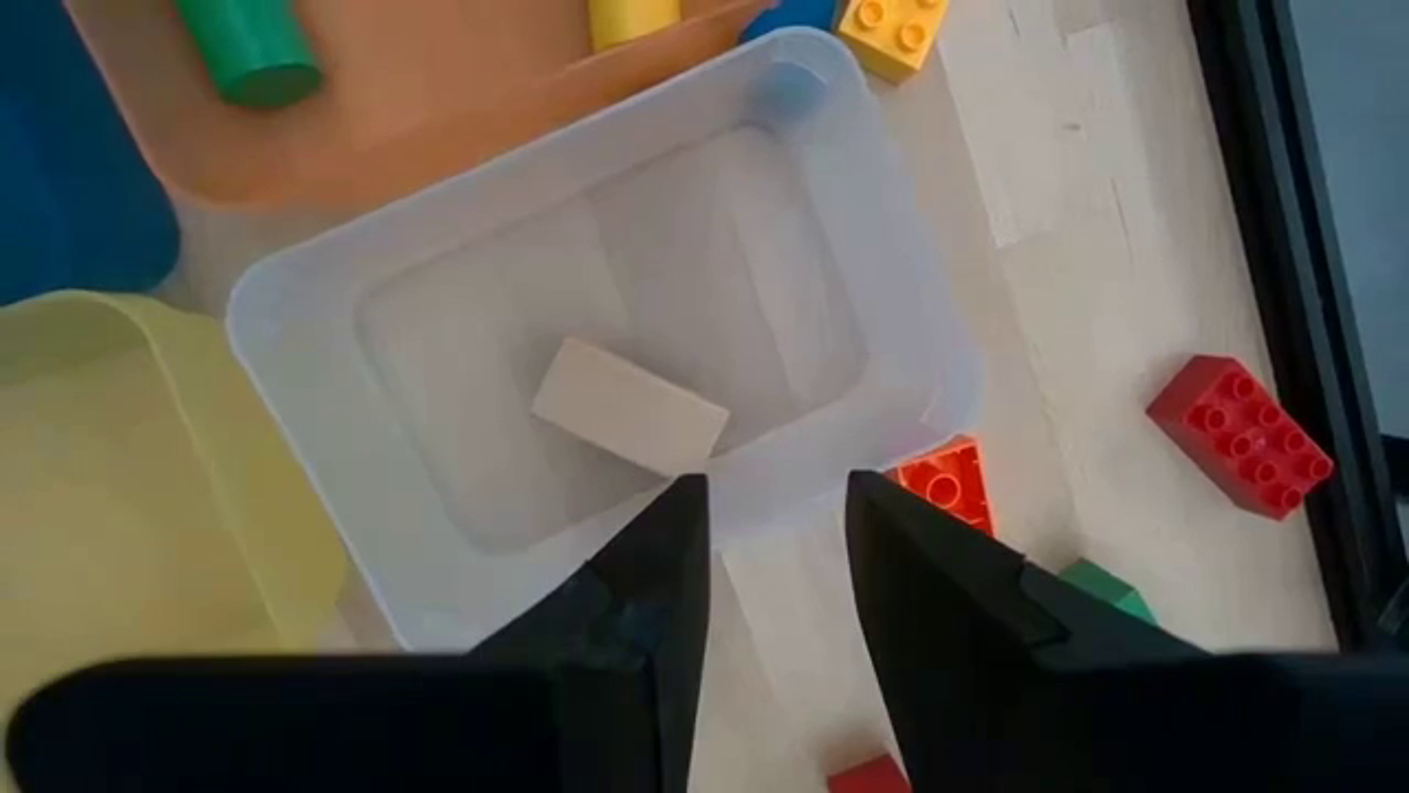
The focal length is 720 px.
The maximum extent of the red studded brick at (1240, 432) is roughly 6.8cm.
The Euclidean distance from the red studded brick at (1240, 432) to the orange studded brick at (947, 479) measures 12.1cm.
